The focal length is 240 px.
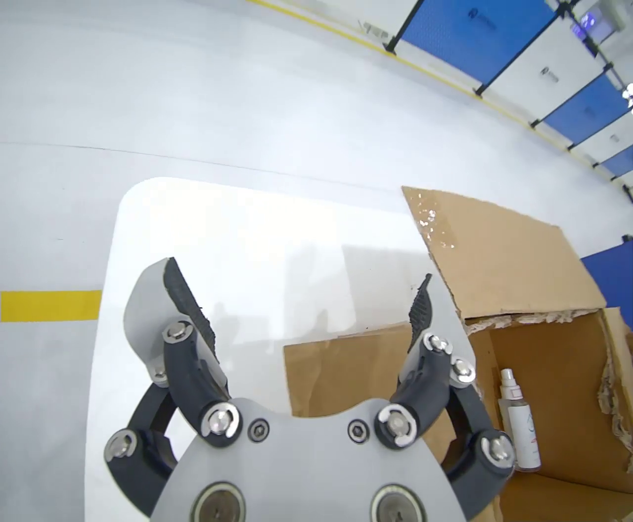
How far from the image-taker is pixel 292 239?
0.32 meters

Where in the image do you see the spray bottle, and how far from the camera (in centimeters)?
(516,419), 31.5 centimeters

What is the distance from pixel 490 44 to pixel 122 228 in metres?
3.68

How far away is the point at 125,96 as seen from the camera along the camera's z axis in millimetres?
1031

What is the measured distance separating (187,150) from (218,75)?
1.973 feet

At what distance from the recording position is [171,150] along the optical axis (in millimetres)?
1024

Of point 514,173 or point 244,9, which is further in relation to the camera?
point 514,173

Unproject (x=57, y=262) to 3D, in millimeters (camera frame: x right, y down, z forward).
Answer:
(-839, -13, 740)

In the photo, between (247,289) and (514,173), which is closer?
(247,289)

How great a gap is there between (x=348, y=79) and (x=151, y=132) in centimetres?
149.8

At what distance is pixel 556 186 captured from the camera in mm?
2658

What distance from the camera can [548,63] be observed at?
90.58 inches

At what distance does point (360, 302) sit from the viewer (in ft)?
1.06

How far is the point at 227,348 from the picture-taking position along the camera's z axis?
24.1cm

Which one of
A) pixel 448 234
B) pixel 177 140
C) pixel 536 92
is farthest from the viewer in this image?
pixel 536 92

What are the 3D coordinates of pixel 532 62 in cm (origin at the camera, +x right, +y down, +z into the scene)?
(251.9, -228.5, 232.2)

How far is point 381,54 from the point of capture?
2132 mm

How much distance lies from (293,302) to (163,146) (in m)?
1.12

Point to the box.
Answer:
(504, 256)
